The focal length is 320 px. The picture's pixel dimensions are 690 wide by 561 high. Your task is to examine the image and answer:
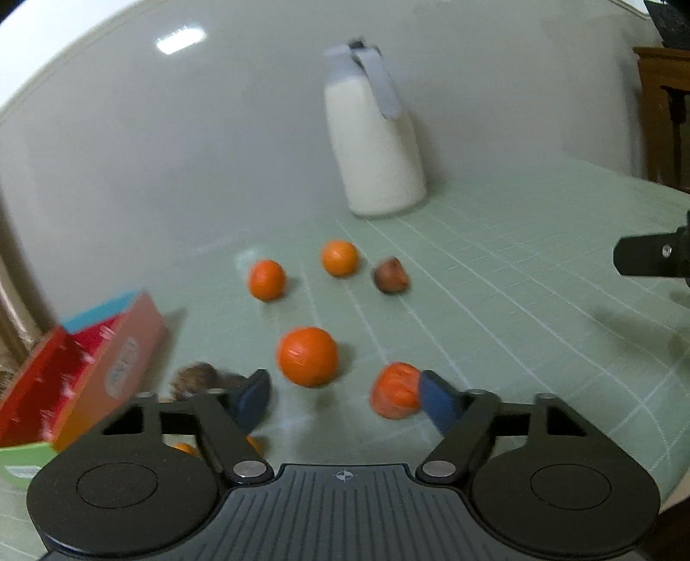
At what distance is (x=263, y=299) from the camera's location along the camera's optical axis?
0.32 metres

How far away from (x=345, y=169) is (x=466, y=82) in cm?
32.3

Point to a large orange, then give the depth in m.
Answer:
(307, 356), 0.189 m

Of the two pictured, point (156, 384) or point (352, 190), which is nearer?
point (156, 384)

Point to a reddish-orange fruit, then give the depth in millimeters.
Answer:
(395, 391), 160 millimeters

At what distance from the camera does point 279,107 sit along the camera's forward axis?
46.1 centimetres

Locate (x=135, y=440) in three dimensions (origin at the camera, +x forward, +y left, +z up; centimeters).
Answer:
(6.2, 5.2, -3.5)

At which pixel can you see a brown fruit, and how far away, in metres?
(194,378), 0.210 metres

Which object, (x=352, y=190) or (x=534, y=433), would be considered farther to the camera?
(x=352, y=190)

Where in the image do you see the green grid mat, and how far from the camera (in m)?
(496, 281), 0.251 m

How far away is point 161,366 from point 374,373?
0.21m

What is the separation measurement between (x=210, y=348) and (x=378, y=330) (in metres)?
0.16

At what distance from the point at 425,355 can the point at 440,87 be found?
0.52 meters

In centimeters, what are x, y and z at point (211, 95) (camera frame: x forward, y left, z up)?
(42.7, 22.1, 33.7)

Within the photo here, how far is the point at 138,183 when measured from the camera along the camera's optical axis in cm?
46.5

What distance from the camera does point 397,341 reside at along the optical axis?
0.733 feet

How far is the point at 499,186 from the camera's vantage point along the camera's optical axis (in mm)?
465

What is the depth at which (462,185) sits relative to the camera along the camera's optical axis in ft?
1.66

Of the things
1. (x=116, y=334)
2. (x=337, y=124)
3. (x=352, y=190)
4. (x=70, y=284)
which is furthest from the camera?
(x=70, y=284)

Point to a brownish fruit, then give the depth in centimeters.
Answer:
(390,275), 26.1 centimeters

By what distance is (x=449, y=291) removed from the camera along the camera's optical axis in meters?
0.26

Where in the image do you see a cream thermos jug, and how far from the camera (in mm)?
(375, 143), 393 mm

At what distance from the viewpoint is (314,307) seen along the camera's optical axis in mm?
295
